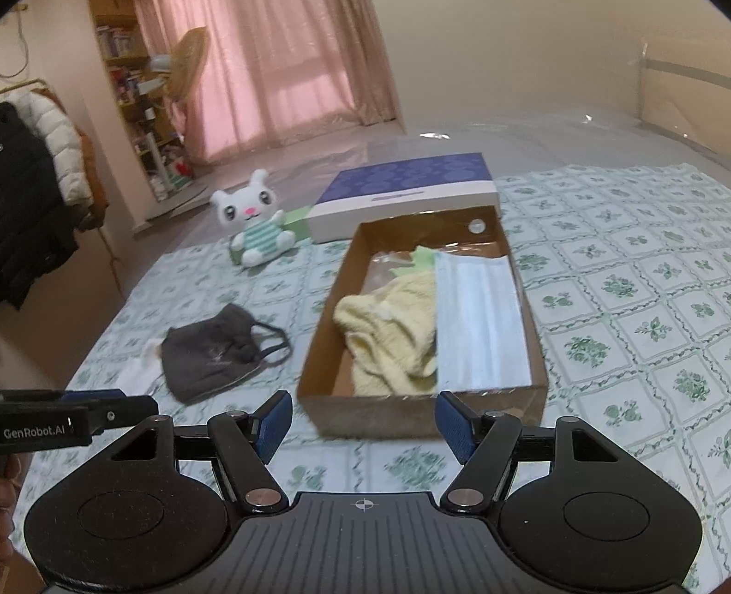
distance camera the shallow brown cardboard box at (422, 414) 0.270 m
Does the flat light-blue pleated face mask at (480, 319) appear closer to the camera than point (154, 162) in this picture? Yes
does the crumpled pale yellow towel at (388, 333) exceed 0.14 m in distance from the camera Yes
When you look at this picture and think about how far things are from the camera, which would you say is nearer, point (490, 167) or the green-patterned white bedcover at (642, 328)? The green-patterned white bedcover at (642, 328)
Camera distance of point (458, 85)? 1.178 m
